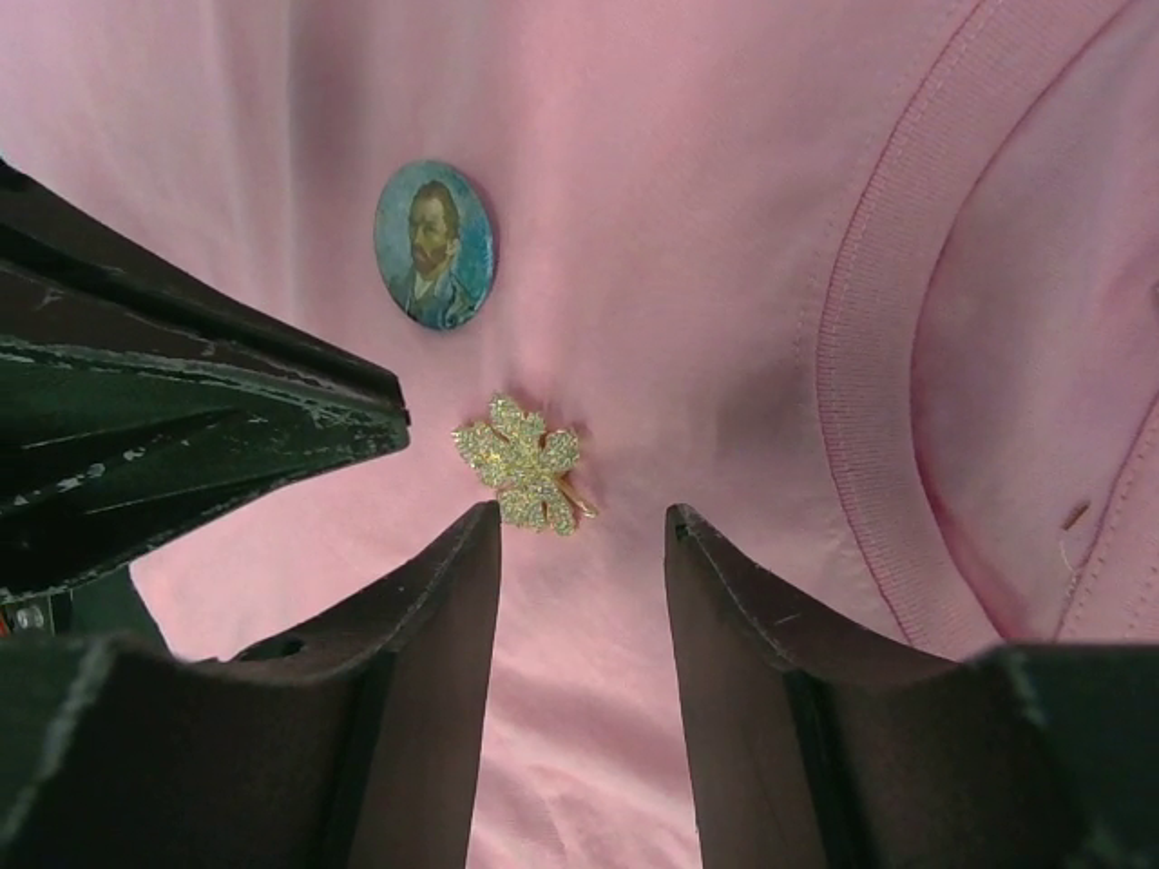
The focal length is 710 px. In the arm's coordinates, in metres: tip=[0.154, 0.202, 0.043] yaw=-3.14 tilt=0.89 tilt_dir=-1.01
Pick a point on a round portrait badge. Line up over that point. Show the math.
Round portrait badge: at (431, 227)
Going straight down, the gripper lands at: (630, 498)
Gap right in the picture ~ -0.054 m
Gap up in the picture ~ 0.064 m
Picture right, in the arm's axes = (cos(yaw), sin(yaw)) = (cos(-3.14), sin(-3.14)) = (-1.000, -0.002)
Picture up, in the arm's axes = (-sin(yaw), cos(yaw)) = (0.002, -1.000)
Move = gap right * picture right + gap up * picture up = -0.054 * (-1.000, -0.002) + 0.064 * (0.002, -1.000) = (0.054, -0.064) m
New position = tip + move = (0.154, 0.202) + (0.054, -0.064) = (0.208, 0.138) m
Length of the move = sqrt(0.054**2 + (-0.064)**2) = 0.084 m
Lined up before moving (within 0.02 m)? 0.084 >= 0.02, so no
